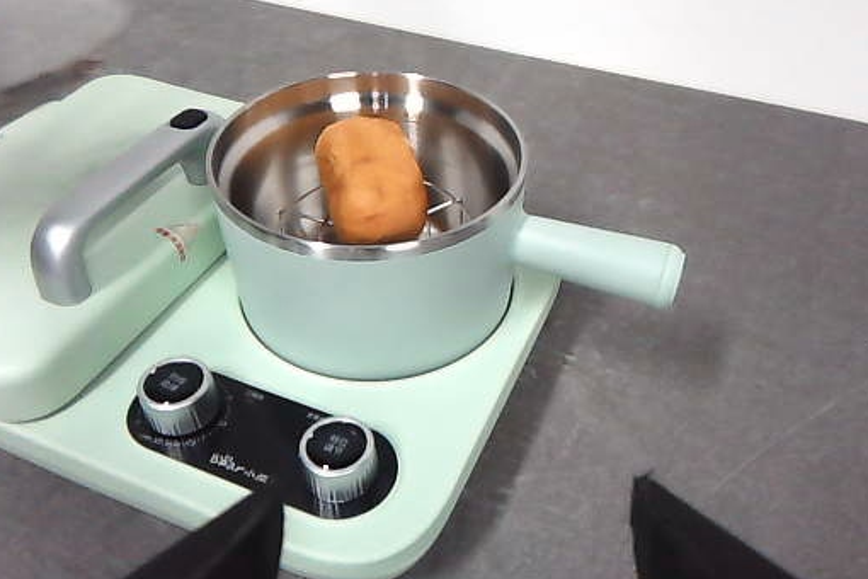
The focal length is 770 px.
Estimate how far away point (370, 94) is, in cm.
42.7
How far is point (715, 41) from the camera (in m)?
0.693
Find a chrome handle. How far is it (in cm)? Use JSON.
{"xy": [111, 191], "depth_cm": 37.2}
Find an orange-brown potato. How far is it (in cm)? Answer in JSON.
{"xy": [371, 179], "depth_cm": 37.2}
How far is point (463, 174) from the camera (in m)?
0.416
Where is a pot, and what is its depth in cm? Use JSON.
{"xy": [346, 310], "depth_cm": 35.1}
